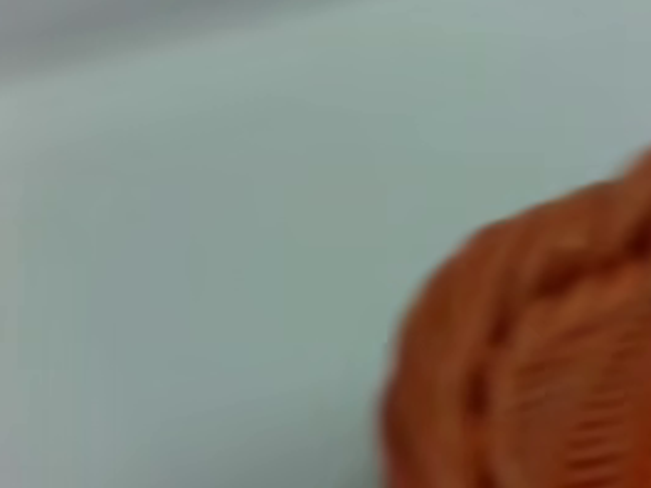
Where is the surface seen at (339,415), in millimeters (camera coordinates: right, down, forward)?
(3, 42, 366)

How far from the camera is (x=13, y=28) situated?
44.9 cm

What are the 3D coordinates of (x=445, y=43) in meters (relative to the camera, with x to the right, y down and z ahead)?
(0.034, -0.057, 0.432)

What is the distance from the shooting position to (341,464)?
358mm

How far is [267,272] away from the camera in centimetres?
39.2

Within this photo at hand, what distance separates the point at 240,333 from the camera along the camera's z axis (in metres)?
0.382

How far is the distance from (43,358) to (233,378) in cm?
5.0

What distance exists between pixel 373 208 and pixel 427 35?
0.062 metres

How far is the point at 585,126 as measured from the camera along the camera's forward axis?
41.1 centimetres

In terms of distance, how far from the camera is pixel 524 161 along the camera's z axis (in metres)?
0.406

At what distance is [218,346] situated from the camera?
38.1 centimetres

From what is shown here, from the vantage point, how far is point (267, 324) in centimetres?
38.3

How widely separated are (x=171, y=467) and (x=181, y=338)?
0.036 m

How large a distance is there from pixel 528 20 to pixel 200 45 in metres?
0.094

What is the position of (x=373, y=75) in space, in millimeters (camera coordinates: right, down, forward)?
(14, -48, 427)

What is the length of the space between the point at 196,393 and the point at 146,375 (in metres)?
0.014

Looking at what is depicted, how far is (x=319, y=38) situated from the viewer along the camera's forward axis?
0.436 meters

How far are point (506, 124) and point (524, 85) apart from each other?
0.015 metres
